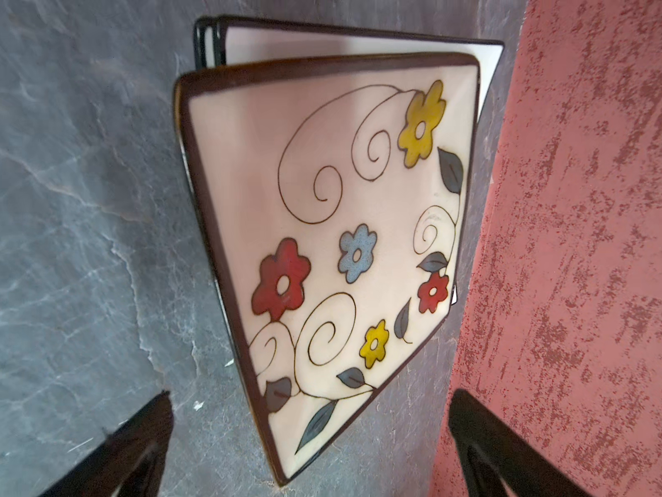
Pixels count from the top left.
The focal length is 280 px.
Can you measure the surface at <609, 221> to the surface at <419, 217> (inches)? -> 10.4
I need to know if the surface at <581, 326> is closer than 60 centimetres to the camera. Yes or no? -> Yes.
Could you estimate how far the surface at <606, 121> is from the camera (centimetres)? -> 30.9
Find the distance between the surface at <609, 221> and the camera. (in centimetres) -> 32.8
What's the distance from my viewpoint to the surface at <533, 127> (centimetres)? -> 35.3
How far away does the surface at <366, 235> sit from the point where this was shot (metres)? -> 0.176
